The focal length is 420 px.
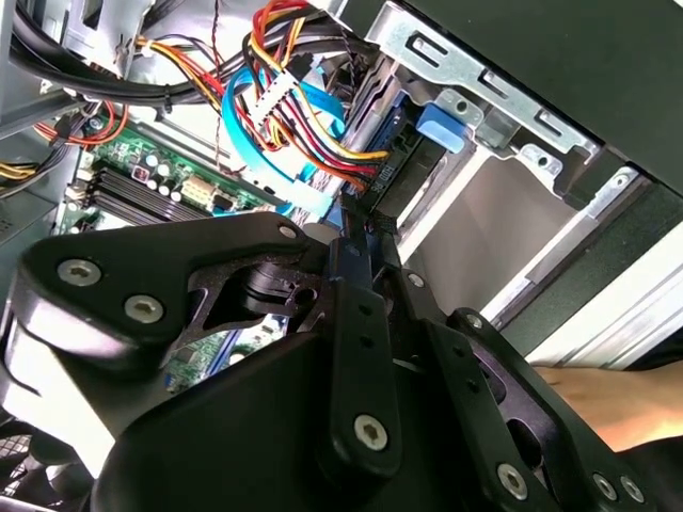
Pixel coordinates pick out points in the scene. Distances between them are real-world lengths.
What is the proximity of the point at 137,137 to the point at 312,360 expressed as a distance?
0.274 m

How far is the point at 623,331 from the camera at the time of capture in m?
0.393

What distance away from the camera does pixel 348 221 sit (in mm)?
143

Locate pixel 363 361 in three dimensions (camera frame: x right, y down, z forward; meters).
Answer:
(0.004, 0.020, 0.077)

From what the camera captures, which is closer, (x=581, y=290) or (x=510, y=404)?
(x=510, y=404)

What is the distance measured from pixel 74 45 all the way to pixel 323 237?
19.8cm

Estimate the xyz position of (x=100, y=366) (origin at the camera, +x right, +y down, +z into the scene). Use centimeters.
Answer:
(-3.8, 1.8, 6.7)

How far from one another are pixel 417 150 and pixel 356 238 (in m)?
0.045

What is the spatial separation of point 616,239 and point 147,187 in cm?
29.2

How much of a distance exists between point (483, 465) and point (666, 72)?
0.403 ft

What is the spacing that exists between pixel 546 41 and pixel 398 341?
0.304 ft

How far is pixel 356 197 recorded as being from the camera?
0.161 metres

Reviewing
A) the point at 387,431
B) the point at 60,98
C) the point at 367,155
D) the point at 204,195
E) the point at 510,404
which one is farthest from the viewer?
the point at 204,195

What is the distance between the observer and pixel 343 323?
0.085m

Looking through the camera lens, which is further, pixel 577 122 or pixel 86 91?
pixel 86 91

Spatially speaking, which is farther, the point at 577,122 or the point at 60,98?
the point at 60,98

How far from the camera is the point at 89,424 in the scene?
0.064m

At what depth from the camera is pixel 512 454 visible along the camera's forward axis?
7.0 centimetres

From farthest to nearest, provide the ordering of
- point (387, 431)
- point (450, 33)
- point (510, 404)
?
point (450, 33), point (510, 404), point (387, 431)

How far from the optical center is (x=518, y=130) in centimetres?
14.9

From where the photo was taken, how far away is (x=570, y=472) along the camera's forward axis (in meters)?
0.079

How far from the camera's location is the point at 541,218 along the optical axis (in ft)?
0.621

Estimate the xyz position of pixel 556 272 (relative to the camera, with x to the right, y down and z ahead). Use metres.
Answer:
(0.081, 0.007, 0.157)
